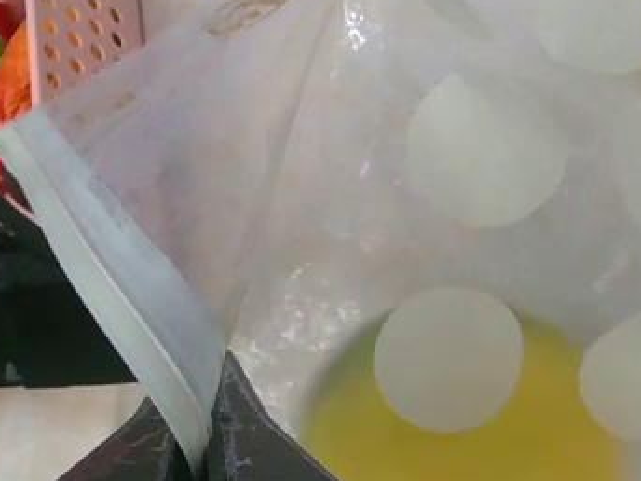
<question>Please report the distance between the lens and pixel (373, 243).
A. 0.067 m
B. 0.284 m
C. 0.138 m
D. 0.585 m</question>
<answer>B</answer>
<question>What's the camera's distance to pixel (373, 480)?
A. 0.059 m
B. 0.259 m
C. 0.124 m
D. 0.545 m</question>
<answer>B</answer>
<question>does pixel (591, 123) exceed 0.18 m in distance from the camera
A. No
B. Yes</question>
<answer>B</answer>
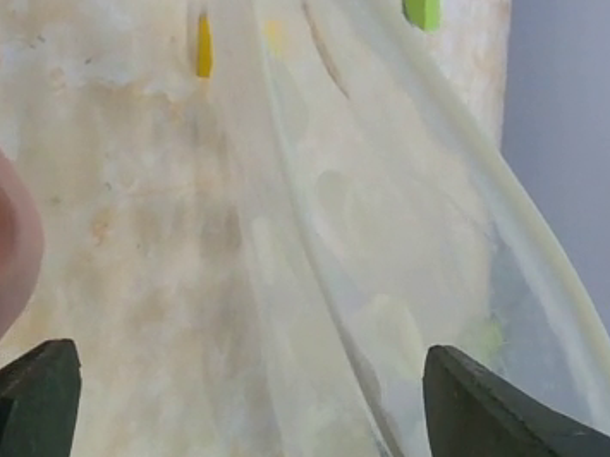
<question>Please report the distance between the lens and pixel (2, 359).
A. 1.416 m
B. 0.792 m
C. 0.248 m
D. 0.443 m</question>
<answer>C</answer>
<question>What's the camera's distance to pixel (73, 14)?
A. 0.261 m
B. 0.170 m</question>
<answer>A</answer>
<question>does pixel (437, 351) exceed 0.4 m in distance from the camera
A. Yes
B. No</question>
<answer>B</answer>
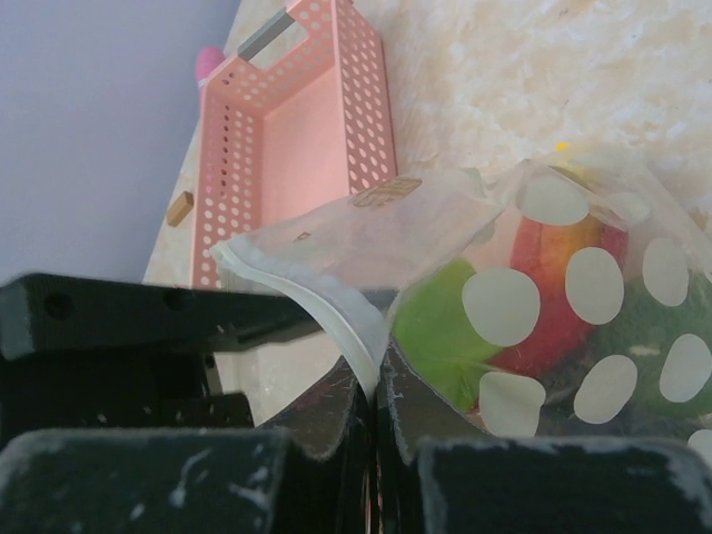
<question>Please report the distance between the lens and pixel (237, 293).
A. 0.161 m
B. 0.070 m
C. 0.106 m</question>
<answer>A</answer>
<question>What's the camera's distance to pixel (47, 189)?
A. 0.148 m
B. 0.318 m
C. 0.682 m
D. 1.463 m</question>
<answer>C</answer>
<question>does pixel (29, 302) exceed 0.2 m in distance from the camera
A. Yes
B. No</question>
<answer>B</answer>
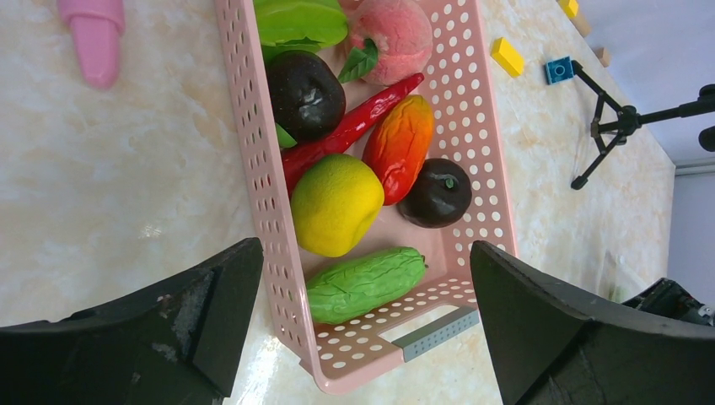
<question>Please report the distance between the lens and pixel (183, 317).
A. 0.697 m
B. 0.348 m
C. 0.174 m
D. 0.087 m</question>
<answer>D</answer>
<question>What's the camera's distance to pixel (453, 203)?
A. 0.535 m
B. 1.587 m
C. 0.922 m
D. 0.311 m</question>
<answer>D</answer>
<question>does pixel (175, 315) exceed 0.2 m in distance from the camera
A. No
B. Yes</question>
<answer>A</answer>
